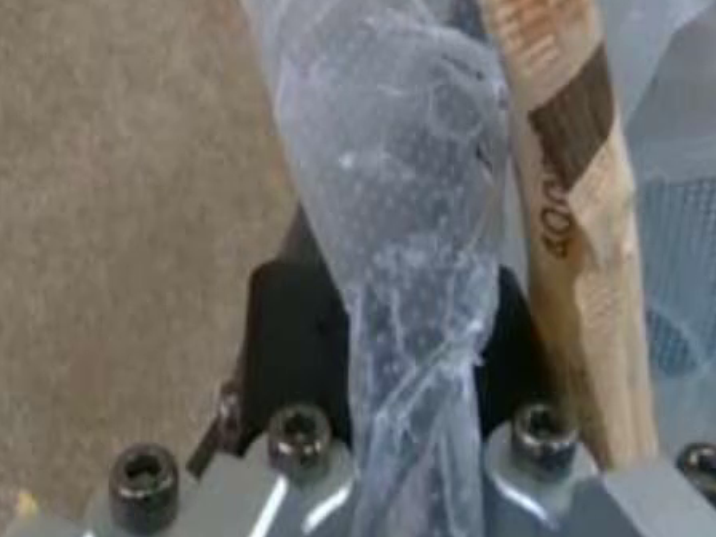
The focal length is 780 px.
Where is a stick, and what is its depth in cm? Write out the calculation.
Pixel: (574, 189)
Edges: (517, 180), (628, 161)
Size in pixels = √((628 - 517)² + (180 - 161)²) = 113 px
Actual size ≈ 1.3 cm
Depth = focal length × actual size / size in pixels = 780 × 1.3 / 113 = 9.0 cm
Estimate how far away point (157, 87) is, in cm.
59.6
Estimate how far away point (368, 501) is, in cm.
9.4
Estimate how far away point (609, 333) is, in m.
0.098
